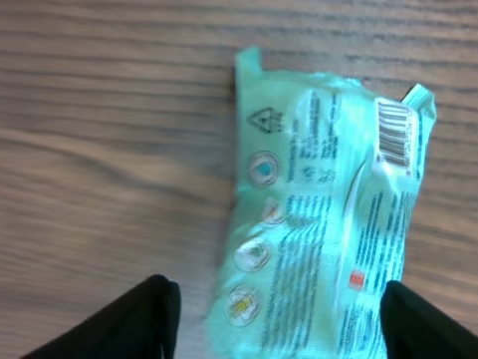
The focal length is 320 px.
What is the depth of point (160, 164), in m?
0.14
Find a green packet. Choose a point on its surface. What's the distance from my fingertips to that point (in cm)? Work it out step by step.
Where the fingertips would meet: pixel (275, 295), depth ≈ 9.5 cm
Green packet: pixel (334, 140), depth ≈ 11.3 cm
Forward = object depth - fingertip depth = 11.3 - 9.5 = 1.8 cm
Right of the fingertips ≈ 2.0 cm
Down from the fingertips ≈ -4.8 cm
Total distance = sqrt(forward^2 + right^2 + down^2) = sqrt(1.8^2 + 2.0^2 + (-4.8)^2) = 5.5 cm
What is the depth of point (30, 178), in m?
0.14
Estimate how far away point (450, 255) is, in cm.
15.0
